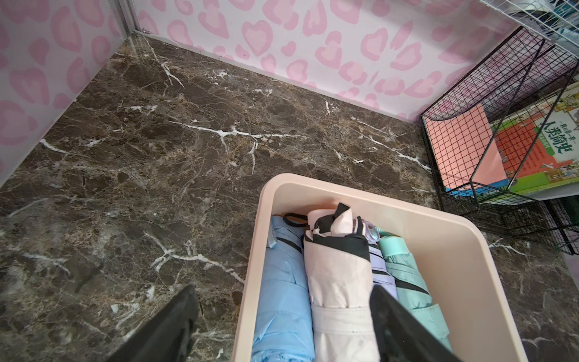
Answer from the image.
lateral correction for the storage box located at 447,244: Right.
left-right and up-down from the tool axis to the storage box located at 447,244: Right 9.4 inches, then down 4.8 inches.
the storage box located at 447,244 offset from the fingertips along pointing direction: 6.3 inches.
